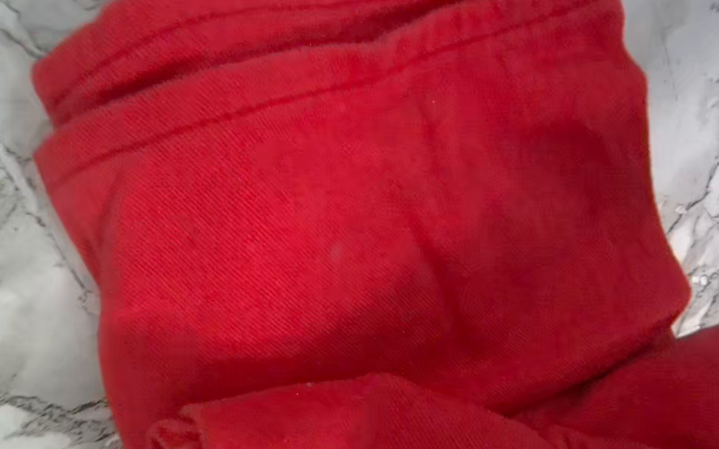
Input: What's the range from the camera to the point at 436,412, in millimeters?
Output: 160 millimeters
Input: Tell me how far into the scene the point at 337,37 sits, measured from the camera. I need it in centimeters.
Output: 19.4 centimeters
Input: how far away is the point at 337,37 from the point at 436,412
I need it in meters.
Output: 0.127 meters
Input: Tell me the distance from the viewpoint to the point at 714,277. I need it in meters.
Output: 0.274 meters
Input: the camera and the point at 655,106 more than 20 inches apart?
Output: no
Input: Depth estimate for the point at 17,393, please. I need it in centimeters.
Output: 15.2 centimeters
